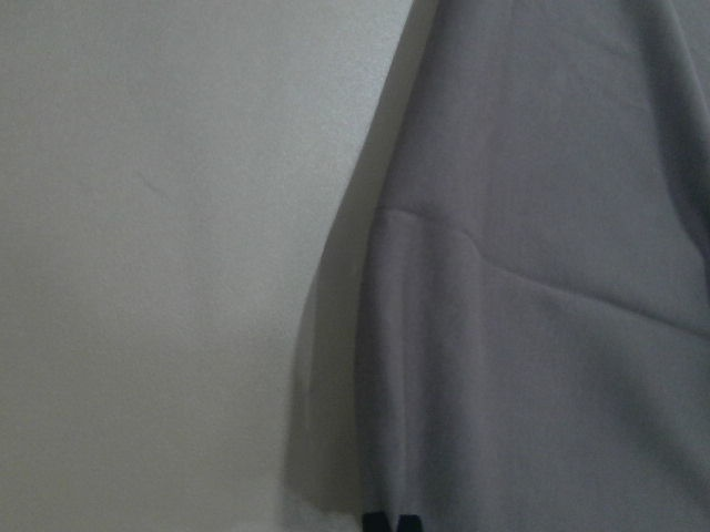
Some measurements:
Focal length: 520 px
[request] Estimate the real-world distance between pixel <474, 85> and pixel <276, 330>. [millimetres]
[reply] 131 mm.
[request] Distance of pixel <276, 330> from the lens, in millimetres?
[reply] 167 mm.
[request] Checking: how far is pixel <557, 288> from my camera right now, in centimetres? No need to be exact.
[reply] 22 cm.
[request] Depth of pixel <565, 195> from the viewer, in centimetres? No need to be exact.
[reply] 24 cm.
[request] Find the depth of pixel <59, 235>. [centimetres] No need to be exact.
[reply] 14 cm.
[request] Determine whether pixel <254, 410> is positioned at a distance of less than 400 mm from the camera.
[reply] Yes.
